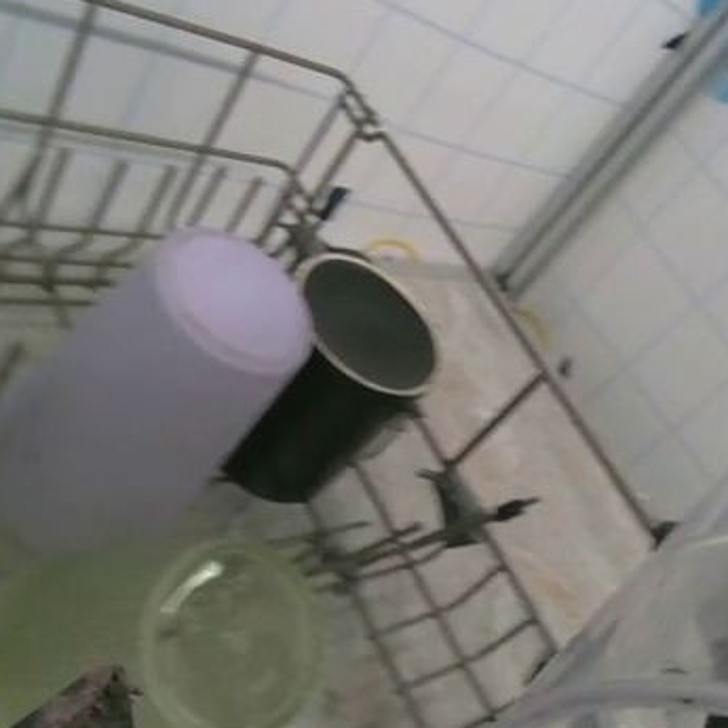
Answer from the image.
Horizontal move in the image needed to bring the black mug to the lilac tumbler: left.
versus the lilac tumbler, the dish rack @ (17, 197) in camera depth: farther
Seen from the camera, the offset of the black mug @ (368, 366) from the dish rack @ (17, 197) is 22.2 cm to the right, 11.4 cm down and 15.1 cm back.
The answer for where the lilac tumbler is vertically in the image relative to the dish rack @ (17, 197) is down.
